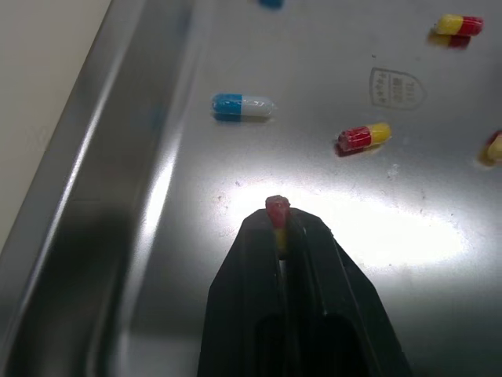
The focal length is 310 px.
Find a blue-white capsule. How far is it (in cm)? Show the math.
Pixel: (227, 104)
Edge pixels: (213, 103), (274, 106)
Apparent span = sqrt((274 - 213)**2 + (106 - 103)**2) = 61 px
True span ~ 2.2 cm
Distance = focal length * true span / apparent span = 310 * 2.2 / 61 = 11.2 cm
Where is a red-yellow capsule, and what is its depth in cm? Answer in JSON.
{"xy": [450, 23], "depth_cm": 13.4}
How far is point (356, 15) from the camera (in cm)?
14.1
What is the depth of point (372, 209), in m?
0.11
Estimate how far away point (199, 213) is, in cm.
10.1
